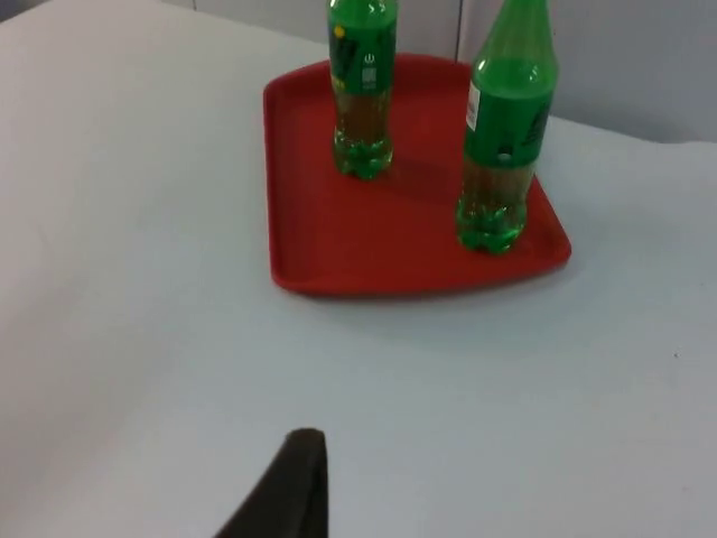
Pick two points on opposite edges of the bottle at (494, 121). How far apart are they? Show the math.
Physical size ≈ 5.9 cm
Opposite edges: (466, 115), (544, 132)
Apparent size = √((544 - 466)² + (132 - 115)²) = 80 px
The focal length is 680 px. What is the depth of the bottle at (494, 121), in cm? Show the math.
Depth = focal length · physical size / apparent size = 680 · 5.9 / 80 = 50.2 cm
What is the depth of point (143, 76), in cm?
84.3
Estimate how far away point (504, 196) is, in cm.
55.3
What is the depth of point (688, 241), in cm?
60.1
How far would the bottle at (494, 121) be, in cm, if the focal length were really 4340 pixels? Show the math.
Depth = focal length · physical size / apparent size = 4340 · 5.9 / 80 = 320.1 cm
